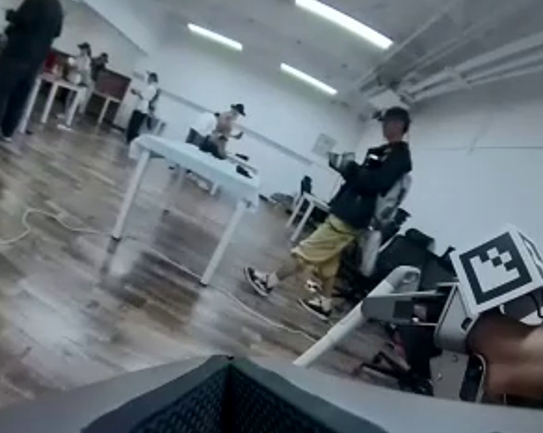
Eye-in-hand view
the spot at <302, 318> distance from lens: 214.1 centimeters.
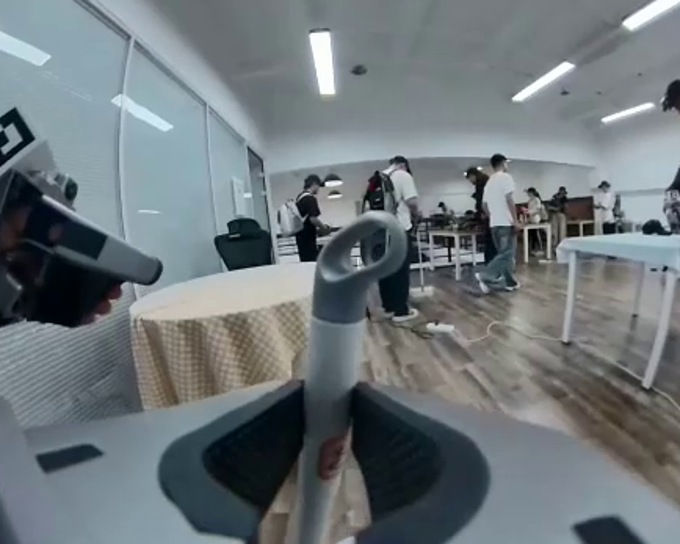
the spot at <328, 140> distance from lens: 385.9 centimeters.
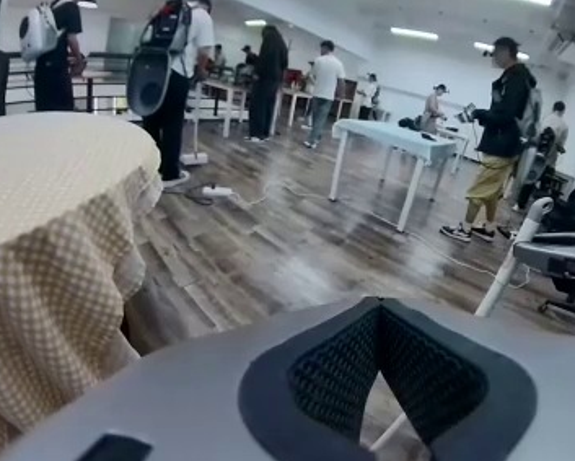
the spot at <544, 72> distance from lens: 280.6 centimeters.
